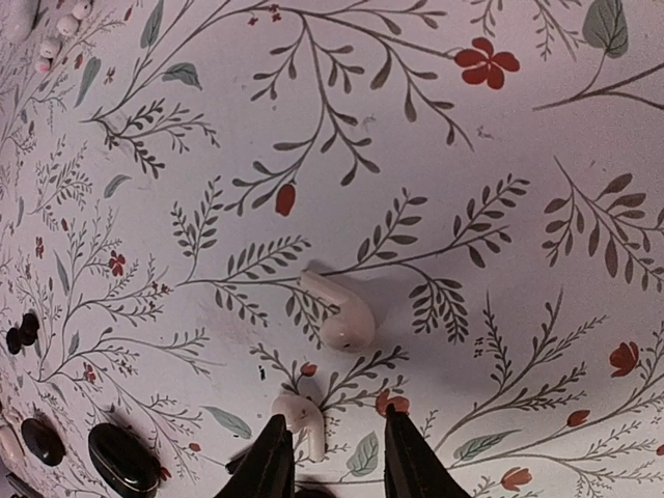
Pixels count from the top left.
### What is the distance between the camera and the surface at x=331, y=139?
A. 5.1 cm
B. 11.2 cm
B. 11.2 cm

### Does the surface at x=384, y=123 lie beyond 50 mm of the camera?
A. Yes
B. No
A. Yes

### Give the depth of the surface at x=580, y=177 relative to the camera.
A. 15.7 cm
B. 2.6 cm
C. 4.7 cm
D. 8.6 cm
D. 8.6 cm

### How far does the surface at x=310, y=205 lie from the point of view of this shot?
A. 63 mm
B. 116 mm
B. 116 mm

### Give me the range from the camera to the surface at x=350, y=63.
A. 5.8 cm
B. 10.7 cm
B. 10.7 cm

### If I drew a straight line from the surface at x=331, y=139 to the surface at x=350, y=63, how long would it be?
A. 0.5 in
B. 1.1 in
B. 1.1 in

